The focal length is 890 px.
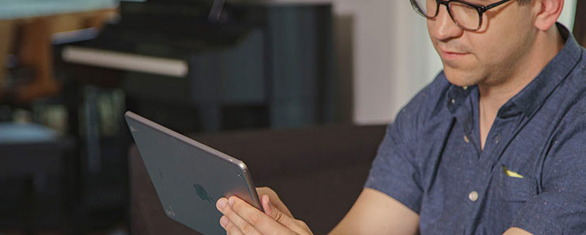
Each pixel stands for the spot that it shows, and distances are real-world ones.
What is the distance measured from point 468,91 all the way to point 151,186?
2.81ft

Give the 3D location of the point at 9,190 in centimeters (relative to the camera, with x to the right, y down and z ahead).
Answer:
(-139, 36, 436)

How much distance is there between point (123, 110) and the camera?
3.79m

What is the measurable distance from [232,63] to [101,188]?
1496 mm

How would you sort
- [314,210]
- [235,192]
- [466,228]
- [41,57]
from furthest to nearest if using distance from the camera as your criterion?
1. [41,57]
2. [314,210]
3. [466,228]
4. [235,192]

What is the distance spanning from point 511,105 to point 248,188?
0.44 m

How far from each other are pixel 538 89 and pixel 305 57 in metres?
2.06

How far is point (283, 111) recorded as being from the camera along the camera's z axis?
330cm

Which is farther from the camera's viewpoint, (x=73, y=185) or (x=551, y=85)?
(x=73, y=185)

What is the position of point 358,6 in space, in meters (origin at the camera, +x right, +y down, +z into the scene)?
(0.26, -0.43, 3.43)

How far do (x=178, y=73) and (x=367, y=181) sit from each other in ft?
5.23

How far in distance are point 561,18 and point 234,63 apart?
1179 millimetres

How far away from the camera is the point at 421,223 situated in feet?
4.83

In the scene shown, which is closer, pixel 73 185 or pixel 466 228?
pixel 466 228

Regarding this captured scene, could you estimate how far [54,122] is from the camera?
6.34 m

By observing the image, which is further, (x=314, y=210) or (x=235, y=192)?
(x=314, y=210)

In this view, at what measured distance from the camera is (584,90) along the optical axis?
126 centimetres

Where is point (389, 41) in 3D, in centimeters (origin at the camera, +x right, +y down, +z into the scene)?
(36, -28, 330)

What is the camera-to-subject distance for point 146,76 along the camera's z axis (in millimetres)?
3175

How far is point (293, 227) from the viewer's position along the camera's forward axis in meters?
1.21

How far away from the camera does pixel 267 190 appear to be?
1335 millimetres

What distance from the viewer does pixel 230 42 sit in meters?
3.16

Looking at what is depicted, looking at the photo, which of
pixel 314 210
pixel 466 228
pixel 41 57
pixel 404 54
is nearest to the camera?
pixel 466 228
